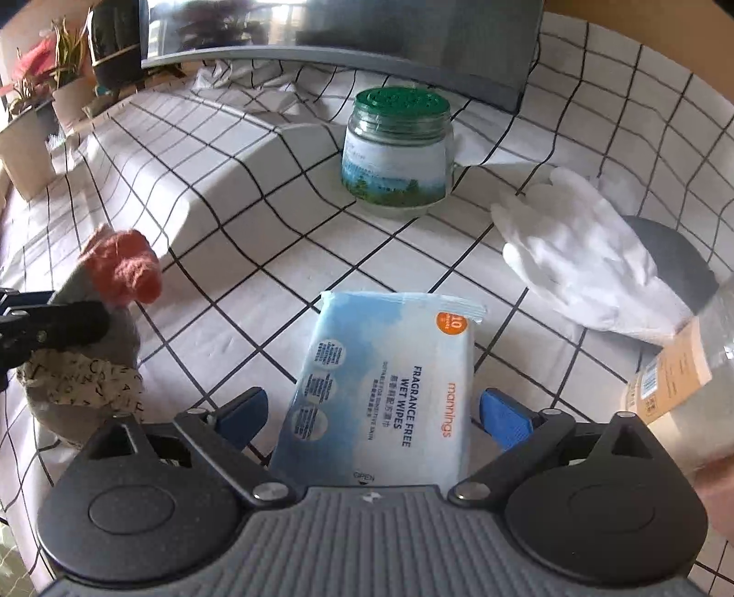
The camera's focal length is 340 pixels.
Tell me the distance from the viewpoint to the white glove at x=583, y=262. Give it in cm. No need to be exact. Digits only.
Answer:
19
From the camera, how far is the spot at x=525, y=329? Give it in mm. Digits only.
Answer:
186
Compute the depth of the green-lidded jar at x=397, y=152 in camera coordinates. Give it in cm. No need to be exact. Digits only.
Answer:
19
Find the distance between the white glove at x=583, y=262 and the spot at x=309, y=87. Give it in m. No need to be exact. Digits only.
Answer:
0.37
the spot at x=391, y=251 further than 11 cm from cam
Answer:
Yes.
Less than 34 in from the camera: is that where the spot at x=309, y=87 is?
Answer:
Yes.
